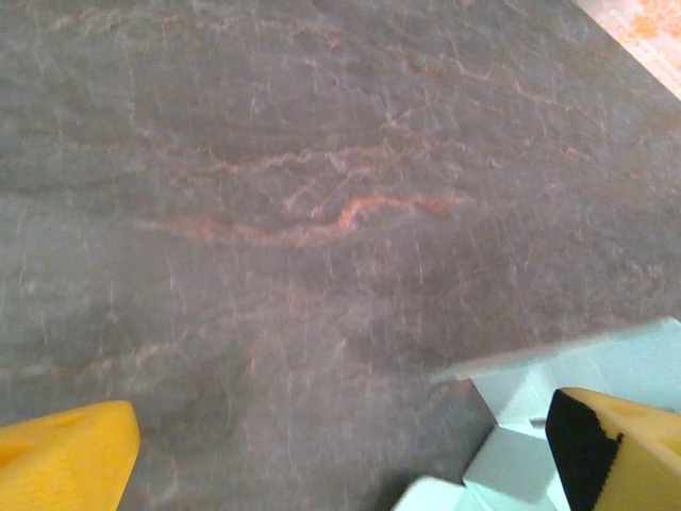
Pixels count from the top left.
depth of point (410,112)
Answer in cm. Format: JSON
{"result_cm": 24.7}
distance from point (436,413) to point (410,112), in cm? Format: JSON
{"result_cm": 17.1}
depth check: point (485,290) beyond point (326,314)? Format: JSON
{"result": true}
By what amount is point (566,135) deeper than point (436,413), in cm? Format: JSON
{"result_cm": 10.6}
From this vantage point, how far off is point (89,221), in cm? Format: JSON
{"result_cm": 15.6}
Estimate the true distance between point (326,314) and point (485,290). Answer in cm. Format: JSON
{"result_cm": 11.1}
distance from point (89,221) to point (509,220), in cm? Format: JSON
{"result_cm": 23.9}
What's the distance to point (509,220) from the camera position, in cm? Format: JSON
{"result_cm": 27.6}
